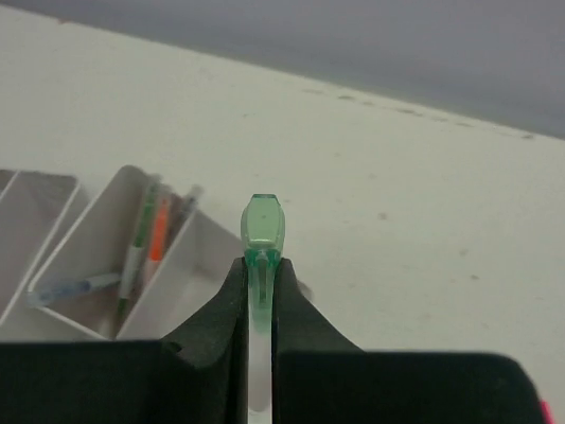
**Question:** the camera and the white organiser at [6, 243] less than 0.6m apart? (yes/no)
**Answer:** yes

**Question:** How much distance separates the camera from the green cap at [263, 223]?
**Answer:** Its depth is about 0.135m.

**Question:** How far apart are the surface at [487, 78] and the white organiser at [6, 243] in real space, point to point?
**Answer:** Somewhere around 0.508m.

